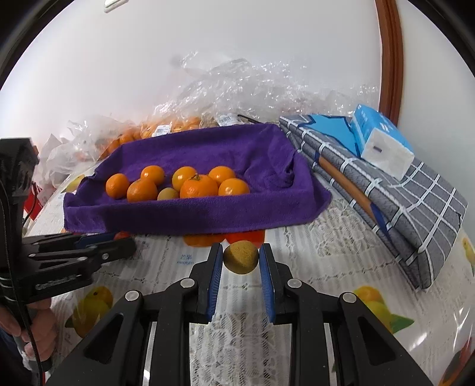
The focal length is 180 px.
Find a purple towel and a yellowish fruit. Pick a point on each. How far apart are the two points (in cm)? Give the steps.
Purple towel: at (286, 194), depth ≈ 16.4 cm
Yellowish fruit: at (241, 255), depth ≈ 11.5 cm
Gap across the image ≈ 5.8 cm
Depth gap = 16.4 - 11.5 = 4.9 cm
Total distance = √(gap across the image² + depth gap²) = √(5.8² + 4.9²) = 7.6 cm
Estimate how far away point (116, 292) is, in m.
0.131
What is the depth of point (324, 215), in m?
0.188
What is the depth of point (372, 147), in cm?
20.4
